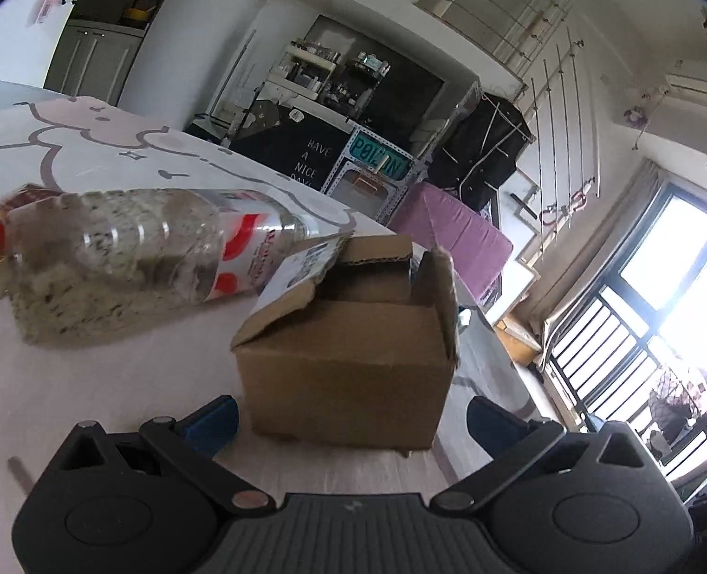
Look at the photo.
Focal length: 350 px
<question>Is the surface at (x=599, y=69) nearer to the camera than the surface at (x=172, y=93), or the other way round?</question>
<answer>The surface at (x=172, y=93)</answer>
<question>Camera distance of the cardboard box seen at (x=349, y=351)?</question>
<answer>12 centimetres</answer>
<question>Can you tell how far the black sign seen at (x=314, y=158) is from the camera?</question>
<answer>192 centimetres</answer>
<question>What's the distance from my viewpoint to the surface at (x=596, y=232)?</question>
<answer>249 centimetres</answer>
<question>which is deeper the surface at (x=531, y=124) or the surface at (x=85, y=222)</question>
<answer>The surface at (x=531, y=124)</answer>
<question>How far does the camera sit from the surface at (x=253, y=135)?</question>
<answer>185 centimetres</answer>
<question>what is distance of the surface at (x=606, y=190) to the camera</question>
<answer>233 centimetres</answer>
